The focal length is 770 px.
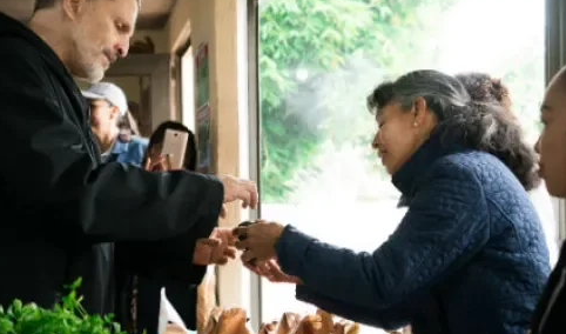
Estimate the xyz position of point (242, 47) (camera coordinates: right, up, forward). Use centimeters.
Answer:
(-18, 52, 336)

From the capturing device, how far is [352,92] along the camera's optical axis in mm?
3358

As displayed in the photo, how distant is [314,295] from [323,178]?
165cm

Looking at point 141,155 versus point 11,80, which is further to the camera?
point 141,155

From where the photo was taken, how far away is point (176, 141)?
335cm

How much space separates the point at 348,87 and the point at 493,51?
2.20 feet

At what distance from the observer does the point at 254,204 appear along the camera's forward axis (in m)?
1.83

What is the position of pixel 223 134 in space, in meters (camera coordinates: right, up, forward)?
(-0.26, 0.14, 3.39)

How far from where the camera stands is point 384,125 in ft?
6.24

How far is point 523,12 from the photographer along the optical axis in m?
2.87

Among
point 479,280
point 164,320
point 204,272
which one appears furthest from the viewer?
point 164,320

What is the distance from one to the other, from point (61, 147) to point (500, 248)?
92 cm

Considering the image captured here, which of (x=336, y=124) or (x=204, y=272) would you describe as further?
(x=336, y=124)

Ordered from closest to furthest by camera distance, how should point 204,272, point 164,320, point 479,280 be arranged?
point 479,280 → point 204,272 → point 164,320

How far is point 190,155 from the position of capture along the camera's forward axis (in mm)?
3531

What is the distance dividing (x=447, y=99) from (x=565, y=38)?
3.66ft

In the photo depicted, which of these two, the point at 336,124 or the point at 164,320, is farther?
the point at 336,124

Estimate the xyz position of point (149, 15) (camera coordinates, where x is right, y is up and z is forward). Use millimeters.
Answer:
(-933, 1056, 5428)

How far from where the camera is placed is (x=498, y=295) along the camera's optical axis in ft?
5.14

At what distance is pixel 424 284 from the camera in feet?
5.12

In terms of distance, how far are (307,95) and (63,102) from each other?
6.00 feet

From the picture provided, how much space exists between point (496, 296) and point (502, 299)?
0.04 ft

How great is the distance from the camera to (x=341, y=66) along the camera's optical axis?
3.39 meters
